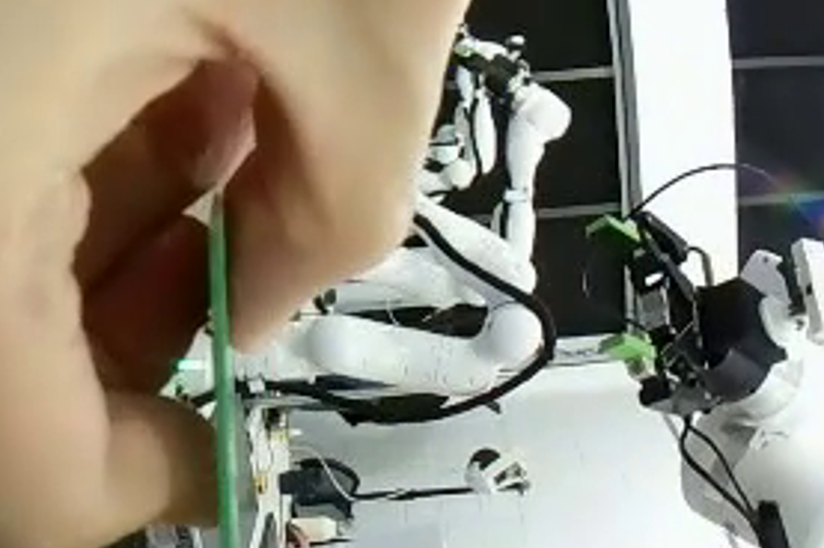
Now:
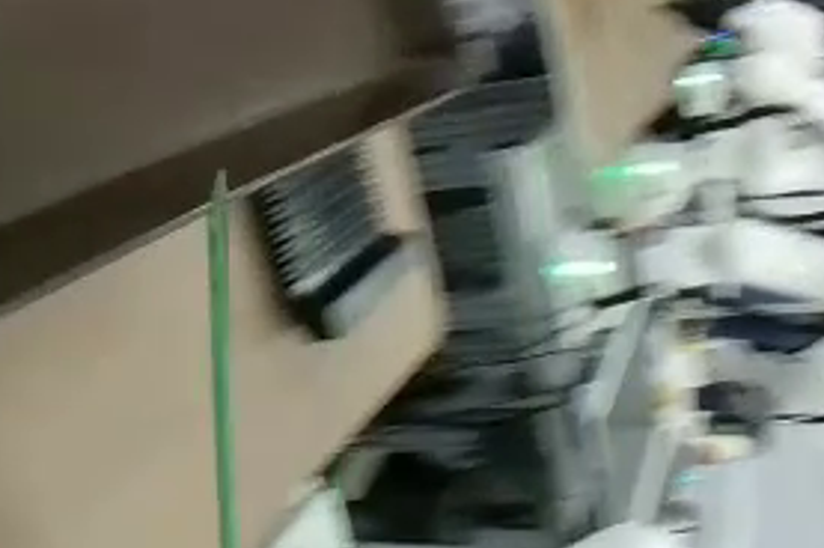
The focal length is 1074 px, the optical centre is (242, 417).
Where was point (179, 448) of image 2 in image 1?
out of view
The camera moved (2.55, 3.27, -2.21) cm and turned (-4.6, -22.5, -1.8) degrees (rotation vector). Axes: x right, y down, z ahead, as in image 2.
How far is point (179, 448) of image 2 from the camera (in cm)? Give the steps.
Match in image 1: out of view, so can't triangulate
Depth by eye ≈ 72.8 cm
